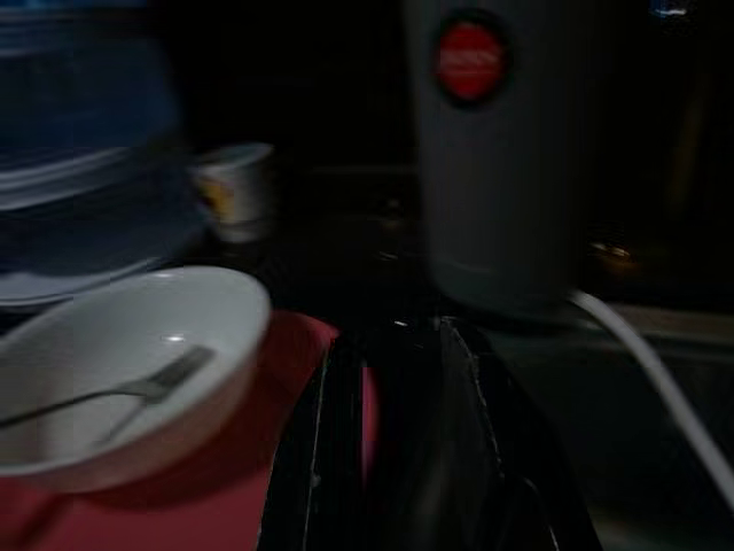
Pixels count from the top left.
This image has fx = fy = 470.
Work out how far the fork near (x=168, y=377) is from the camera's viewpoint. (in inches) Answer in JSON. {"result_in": 10.5}
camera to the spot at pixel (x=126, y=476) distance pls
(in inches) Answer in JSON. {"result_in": 7.9}
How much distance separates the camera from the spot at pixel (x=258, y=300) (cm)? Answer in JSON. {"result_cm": 26.4}
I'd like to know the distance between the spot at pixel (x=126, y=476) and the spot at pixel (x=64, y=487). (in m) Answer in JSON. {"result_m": 0.024}
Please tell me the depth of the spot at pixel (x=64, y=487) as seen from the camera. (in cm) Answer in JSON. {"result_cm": 19.6}
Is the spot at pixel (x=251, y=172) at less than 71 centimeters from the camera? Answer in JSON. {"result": true}
